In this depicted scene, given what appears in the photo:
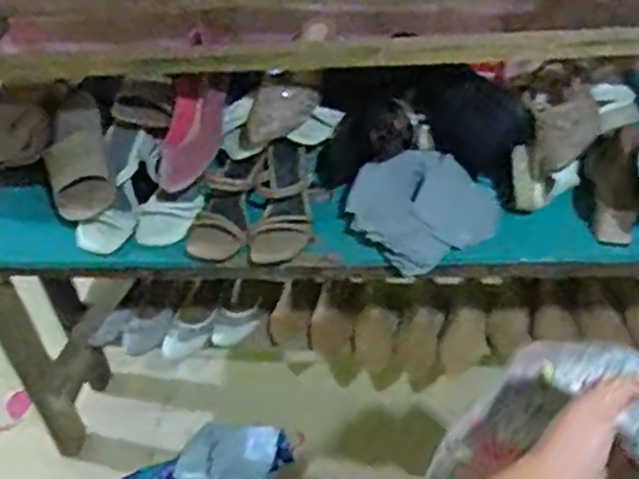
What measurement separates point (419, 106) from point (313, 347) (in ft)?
1.949

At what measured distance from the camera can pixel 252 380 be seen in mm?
1570

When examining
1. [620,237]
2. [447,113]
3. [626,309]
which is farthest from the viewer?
[626,309]

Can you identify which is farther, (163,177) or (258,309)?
(258,309)

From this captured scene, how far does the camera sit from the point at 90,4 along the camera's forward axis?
110.4 centimetres

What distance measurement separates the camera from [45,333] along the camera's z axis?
1.245m

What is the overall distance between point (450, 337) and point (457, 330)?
0.83 inches

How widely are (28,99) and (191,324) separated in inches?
20.46

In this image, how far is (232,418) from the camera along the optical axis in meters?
1.583

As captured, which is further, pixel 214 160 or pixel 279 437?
pixel 279 437

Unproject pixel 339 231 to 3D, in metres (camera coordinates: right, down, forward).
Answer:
(0.029, -0.011, 1.027)

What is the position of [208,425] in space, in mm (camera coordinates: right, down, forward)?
(-228, 384, 1486)

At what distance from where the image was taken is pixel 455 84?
40.04 inches

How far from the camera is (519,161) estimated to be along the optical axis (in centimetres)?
97.6

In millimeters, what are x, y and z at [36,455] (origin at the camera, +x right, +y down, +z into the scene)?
(-613, 468, 1566)

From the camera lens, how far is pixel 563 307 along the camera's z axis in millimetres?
1347

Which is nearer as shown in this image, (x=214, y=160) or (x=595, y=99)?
(x=595, y=99)

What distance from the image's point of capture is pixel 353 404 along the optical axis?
1547mm

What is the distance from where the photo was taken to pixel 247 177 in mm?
1065

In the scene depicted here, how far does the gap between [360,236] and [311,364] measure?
609mm

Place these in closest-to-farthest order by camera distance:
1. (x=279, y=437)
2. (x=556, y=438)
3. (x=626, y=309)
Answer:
1. (x=556, y=438)
2. (x=626, y=309)
3. (x=279, y=437)

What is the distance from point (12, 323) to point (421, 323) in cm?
73.8

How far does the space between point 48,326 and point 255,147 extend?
50.0 centimetres
